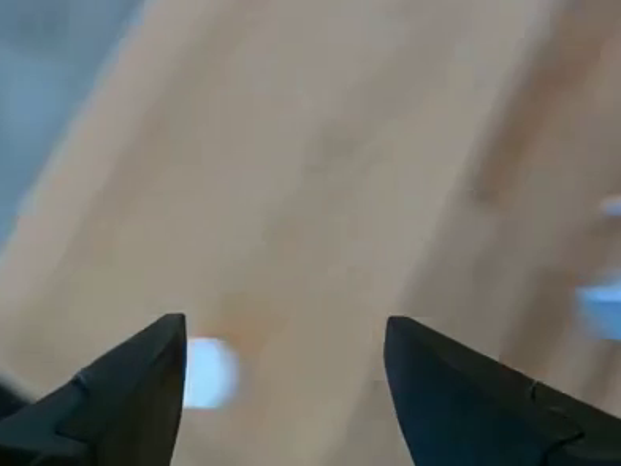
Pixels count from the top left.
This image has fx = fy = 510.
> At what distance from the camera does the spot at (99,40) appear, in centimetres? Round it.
The camera is 123 cm from the spot at (99,40).
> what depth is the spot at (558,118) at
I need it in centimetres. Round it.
The camera is 46 cm from the spot at (558,118).
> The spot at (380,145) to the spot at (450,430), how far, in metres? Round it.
Roughly 0.21 m in a straight line.
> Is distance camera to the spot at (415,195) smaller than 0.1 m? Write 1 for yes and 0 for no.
0
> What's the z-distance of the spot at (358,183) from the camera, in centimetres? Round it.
Its depth is about 28 cm.
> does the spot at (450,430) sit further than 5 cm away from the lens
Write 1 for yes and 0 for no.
1
